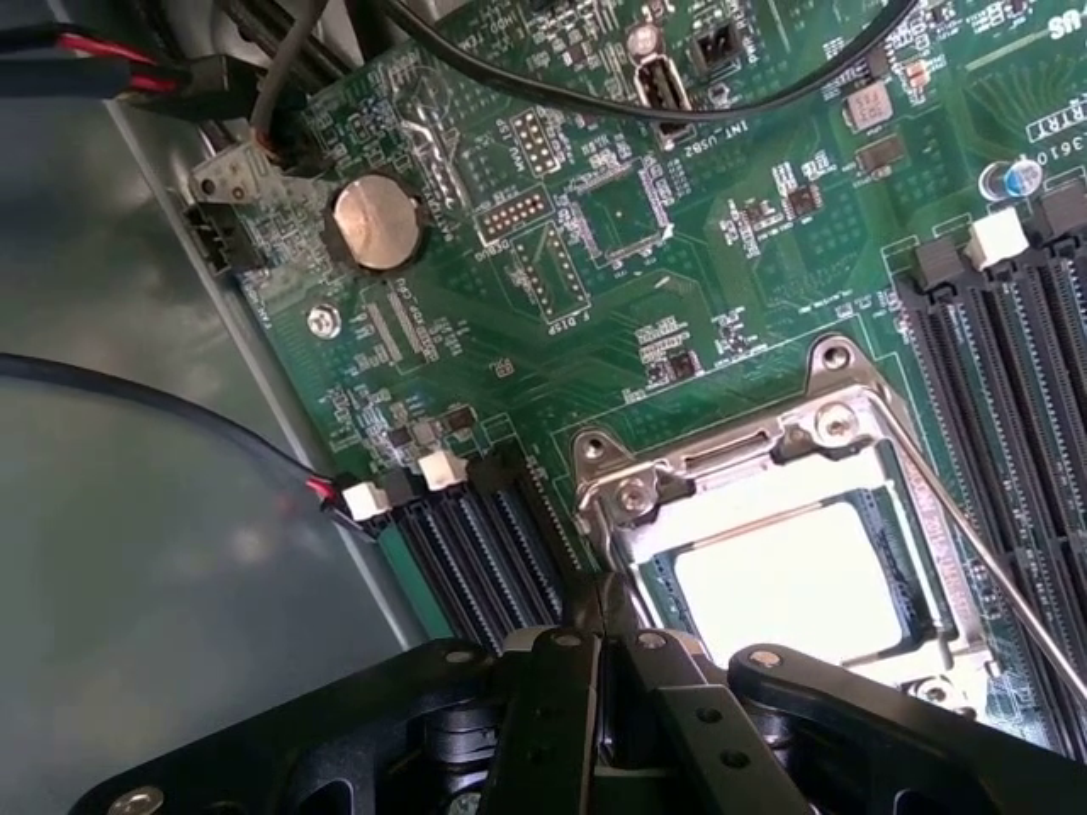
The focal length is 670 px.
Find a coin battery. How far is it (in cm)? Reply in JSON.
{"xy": [376, 223], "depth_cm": 14.7}
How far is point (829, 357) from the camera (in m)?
0.144
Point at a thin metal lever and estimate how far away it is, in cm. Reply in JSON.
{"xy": [977, 539], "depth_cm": 12.6}
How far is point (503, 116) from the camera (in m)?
0.141
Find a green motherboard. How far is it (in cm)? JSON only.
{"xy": [680, 255], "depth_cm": 14.3}
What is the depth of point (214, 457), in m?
0.139
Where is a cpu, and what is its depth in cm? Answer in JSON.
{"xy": [799, 579], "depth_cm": 15.0}
